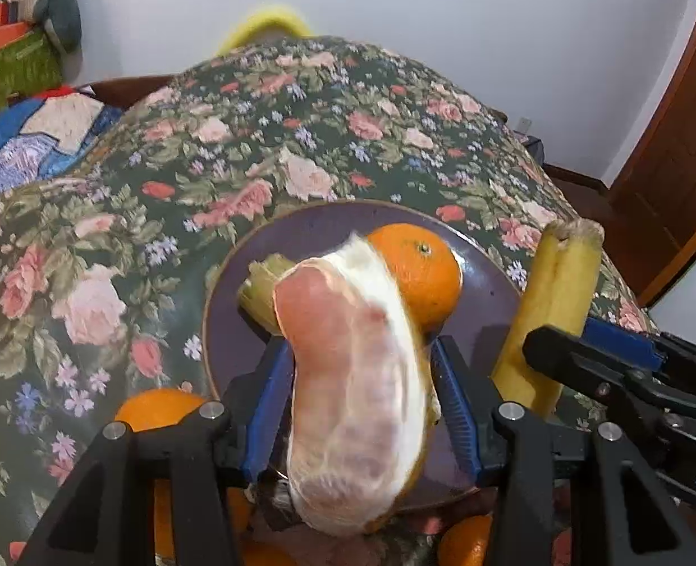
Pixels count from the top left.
pixel (360,85) camera depth: 0.431 m
spatial distance pixel (604,115) to pixel (545,359): 2.149 m
distance from camera to pixel (604,115): 1.411 m
distance camera to pixel (561,231): 0.130 m
d(pixel (360,85), pixel (394,394)): 0.454 m
